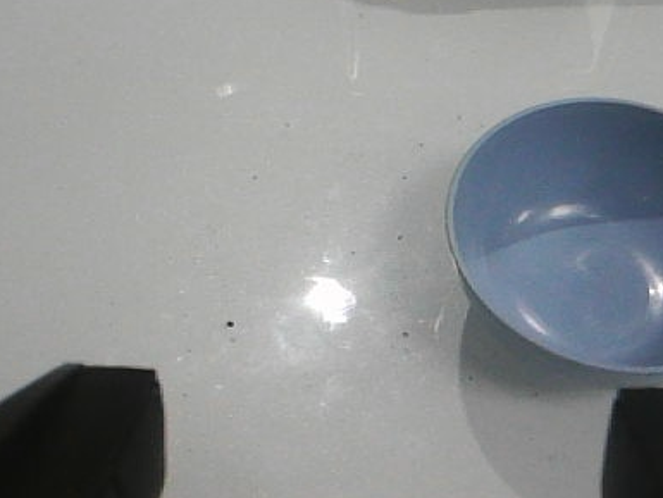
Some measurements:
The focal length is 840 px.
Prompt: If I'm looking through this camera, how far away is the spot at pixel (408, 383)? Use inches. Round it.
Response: 14 inches

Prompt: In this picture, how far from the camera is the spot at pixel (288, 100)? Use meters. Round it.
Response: 0.46 meters

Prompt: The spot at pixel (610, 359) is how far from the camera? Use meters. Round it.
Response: 0.35 meters

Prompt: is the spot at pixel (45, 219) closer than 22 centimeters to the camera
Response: No

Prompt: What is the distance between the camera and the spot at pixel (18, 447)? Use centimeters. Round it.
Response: 9 centimeters

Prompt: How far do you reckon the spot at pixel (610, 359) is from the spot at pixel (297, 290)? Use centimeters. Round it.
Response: 14 centimeters

